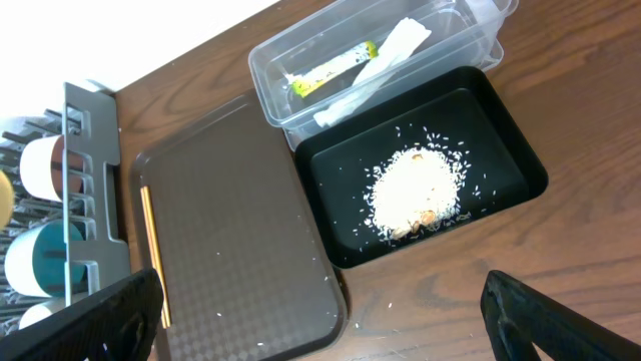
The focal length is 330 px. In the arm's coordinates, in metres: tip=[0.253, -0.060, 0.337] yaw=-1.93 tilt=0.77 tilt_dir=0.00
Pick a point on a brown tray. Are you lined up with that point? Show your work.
Brown tray: pixel (256, 307)
Where the gripper would land if it went straight down: (406, 280)
Error right in the image ≈ -0.209 m
Error up in the image ≈ -0.039 m
Image right, in the arm's axes = (cos(yaw), sin(yaw)) = (cos(-1.93), sin(-1.93)) = (-0.352, -0.936)
Image up, in the arm's axes = (-sin(yaw), cos(yaw)) = (0.936, -0.352)
Move = error right × image right + error up × image up = -0.209 × (-0.352, -0.936) + (-0.039) × (0.936, -0.352) = (0.037, 0.209) m
Target = tip + move = (0.253, -0.060) + (0.037, 0.209) = (0.290, 0.149) m
Length of the move = √(0.037² + 0.209²) = 0.212 m
Lined up (within 0.02 m)? 0.212 ≥ 0.02, so no
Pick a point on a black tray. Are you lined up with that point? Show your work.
Black tray: pixel (453, 105)
Where the gripper would land if it went straight down: (406, 280)
Error right in the image ≈ 0.078 m
Error up in the image ≈ 0.230 m
Image right, in the arm's axes = (cos(yaw), sin(yaw)) = (cos(-1.93), sin(-1.93)) = (-0.352, -0.936)
Image up, in the arm's axes = (-sin(yaw), cos(yaw)) = (0.936, -0.352)
Move = error right × image right + error up × image up = 0.078 × (-0.352, -0.936) + 0.230 × (0.936, -0.352) = (0.188, -0.154) m
Target = tip + move = (0.253, -0.060) + (0.188, -0.154) = (0.441, -0.214) m
Length of the move = √(0.188² + (-0.154)²) = 0.243 m
Lined up (within 0.02 m)? 0.243 ≥ 0.02, so no
